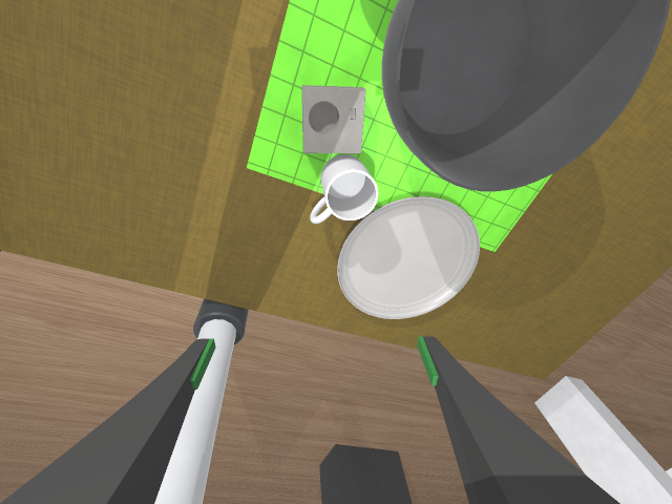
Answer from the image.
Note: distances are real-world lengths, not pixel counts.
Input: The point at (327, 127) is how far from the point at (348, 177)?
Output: 8.0 cm
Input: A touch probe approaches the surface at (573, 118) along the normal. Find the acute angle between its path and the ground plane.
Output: 5°
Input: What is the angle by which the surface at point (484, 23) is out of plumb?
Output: 90°
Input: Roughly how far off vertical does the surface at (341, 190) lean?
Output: 90°
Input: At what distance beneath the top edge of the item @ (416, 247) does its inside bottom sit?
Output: 1.5 cm
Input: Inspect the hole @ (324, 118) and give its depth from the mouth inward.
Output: 1.7 cm
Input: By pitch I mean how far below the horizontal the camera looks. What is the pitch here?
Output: 58°
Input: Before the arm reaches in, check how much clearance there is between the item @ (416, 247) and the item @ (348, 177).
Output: 3.1 cm
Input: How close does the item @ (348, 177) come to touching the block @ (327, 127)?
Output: 0.9 cm
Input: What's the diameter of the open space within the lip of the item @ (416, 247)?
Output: 24.8 cm
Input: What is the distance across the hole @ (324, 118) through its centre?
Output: 3.9 cm
